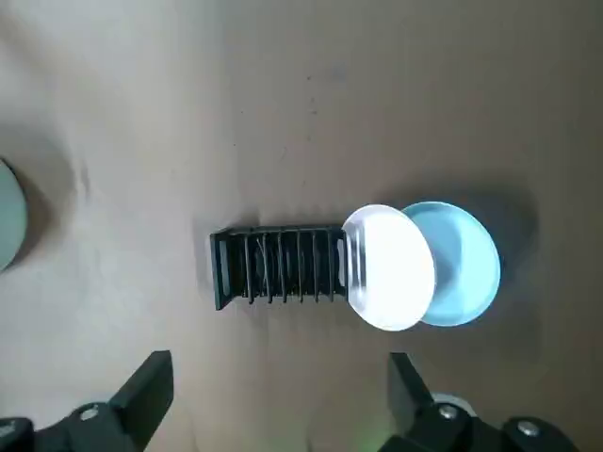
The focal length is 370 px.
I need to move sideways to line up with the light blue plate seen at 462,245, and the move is 23.8 centimeters to the right.
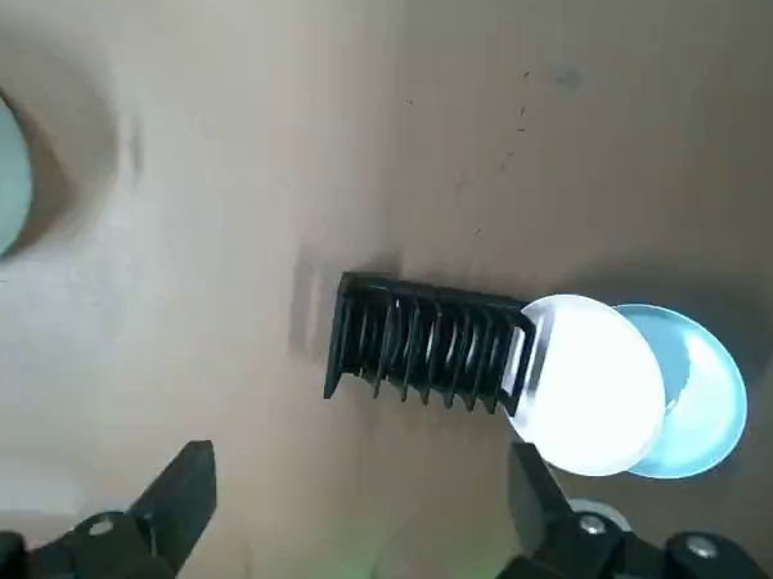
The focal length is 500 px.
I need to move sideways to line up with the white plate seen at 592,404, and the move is 21.7 centimeters to the right.
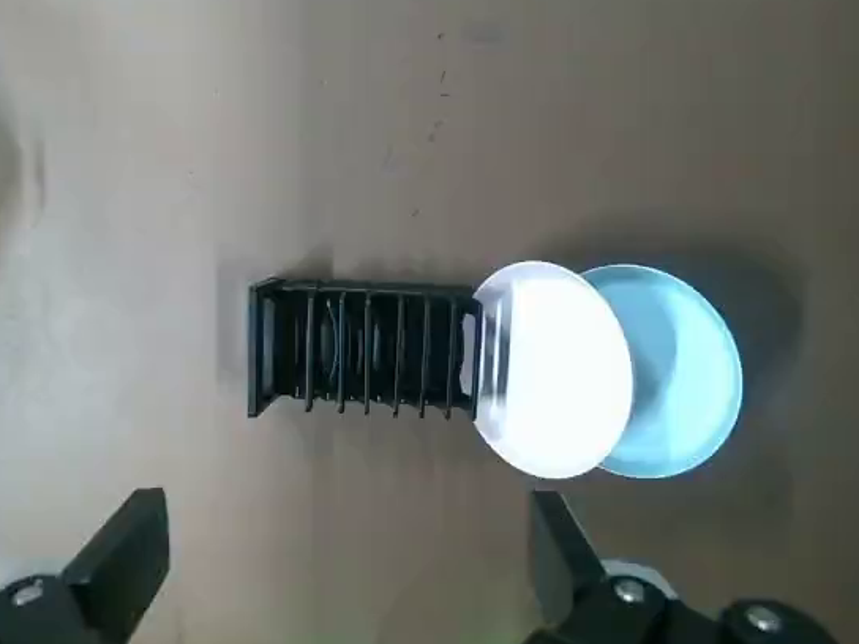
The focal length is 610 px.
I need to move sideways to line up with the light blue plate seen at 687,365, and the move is 26.2 centimeters to the right.
